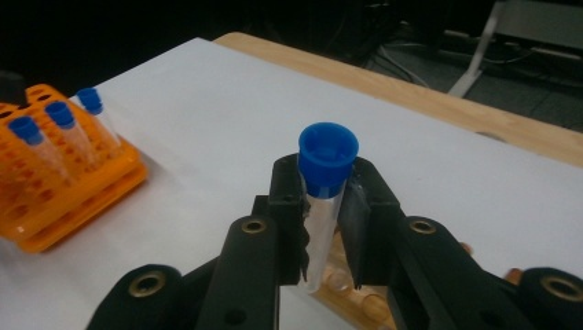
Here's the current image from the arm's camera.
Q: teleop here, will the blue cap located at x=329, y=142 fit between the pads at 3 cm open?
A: Yes.
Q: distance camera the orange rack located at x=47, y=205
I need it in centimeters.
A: 25.7 cm.
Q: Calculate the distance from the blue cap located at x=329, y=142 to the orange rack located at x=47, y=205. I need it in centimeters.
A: 29.0 cm.
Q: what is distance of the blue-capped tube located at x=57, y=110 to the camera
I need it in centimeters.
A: 23.7 cm.
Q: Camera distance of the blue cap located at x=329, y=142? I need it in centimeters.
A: 7.3 cm.
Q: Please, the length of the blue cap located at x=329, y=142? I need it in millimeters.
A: 19 mm.
